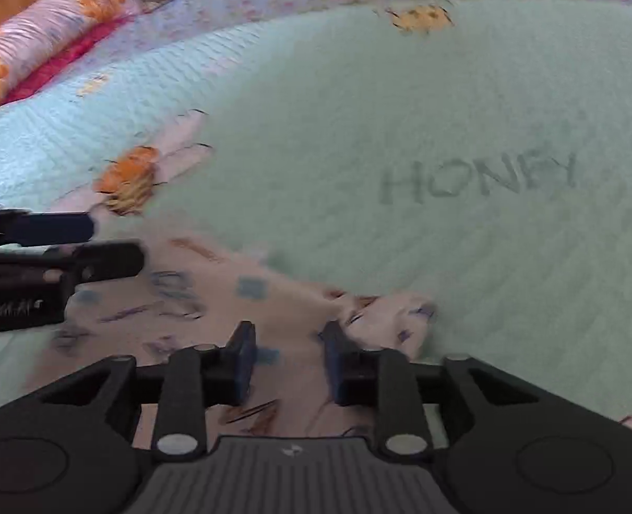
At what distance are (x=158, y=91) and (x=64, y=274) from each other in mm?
408

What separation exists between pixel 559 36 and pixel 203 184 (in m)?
0.399

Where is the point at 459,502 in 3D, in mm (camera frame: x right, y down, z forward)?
(21, 35, 45)

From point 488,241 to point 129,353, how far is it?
18.4 cm

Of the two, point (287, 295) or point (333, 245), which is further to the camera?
point (333, 245)

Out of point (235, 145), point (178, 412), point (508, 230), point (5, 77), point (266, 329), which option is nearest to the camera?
point (178, 412)

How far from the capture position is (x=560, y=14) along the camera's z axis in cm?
35.3

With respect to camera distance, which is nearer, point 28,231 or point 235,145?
point 28,231

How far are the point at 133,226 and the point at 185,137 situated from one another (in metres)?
0.117

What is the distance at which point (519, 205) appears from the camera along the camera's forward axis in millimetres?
192

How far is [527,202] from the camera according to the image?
0.192 meters

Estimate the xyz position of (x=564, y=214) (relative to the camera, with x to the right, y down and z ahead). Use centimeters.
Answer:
(13.5, -2.1, 17.9)

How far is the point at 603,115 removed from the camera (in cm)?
22.1

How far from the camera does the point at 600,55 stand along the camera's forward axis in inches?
10.79

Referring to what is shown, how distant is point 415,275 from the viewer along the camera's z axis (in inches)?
7.18

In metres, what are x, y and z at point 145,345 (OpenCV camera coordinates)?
(-0.080, 0.043, 0.169)

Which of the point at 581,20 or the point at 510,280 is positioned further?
the point at 581,20

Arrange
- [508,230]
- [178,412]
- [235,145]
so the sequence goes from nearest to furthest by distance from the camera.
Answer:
[178,412], [508,230], [235,145]

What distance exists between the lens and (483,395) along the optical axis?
70 mm

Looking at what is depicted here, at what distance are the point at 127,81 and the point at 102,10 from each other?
85.4cm

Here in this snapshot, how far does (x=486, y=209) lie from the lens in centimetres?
19.7

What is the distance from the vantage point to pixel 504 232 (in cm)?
18.4

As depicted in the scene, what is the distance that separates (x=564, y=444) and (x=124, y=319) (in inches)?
7.46
